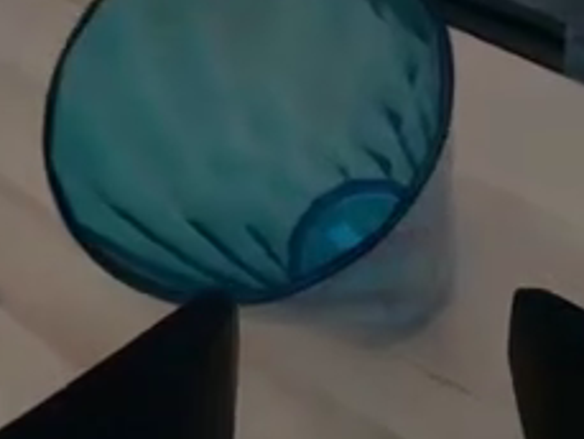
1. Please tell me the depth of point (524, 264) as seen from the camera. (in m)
0.301m
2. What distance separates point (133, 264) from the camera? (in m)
0.176m
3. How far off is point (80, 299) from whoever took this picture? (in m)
0.349m
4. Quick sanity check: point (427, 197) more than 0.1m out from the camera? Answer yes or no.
yes
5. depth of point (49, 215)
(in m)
0.365m
